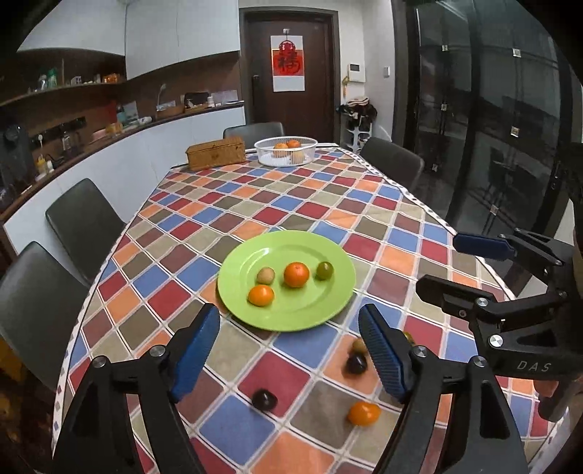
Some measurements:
**A slot cut to match the width of the plate at pixel 294,308 is used for the orange at pixel 296,274. Is the slot too wide or too narrow for it?**
Too wide

**Set down on a tray, which would leave less free space on it, the plate at pixel 294,308 or the orange at pixel 296,274?**
The plate

